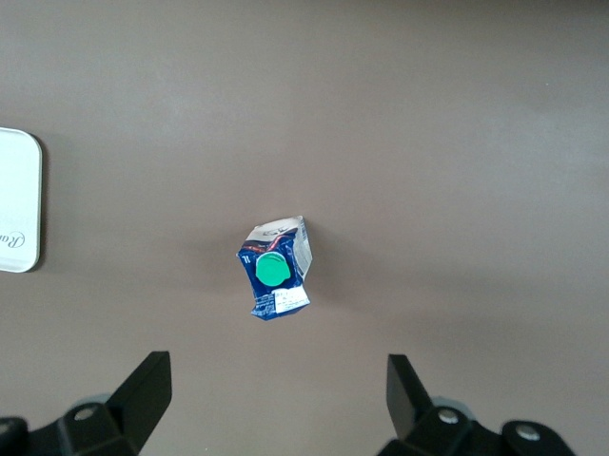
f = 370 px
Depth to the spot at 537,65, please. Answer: Roughly 50.8 centimetres
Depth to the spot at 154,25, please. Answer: Roughly 52.0 centimetres
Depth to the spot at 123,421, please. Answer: Roughly 11.3 centimetres
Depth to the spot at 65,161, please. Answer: Roughly 55.5 centimetres
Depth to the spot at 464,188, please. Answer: Roughly 53.7 centimetres
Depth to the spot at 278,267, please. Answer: Roughly 36.2 centimetres
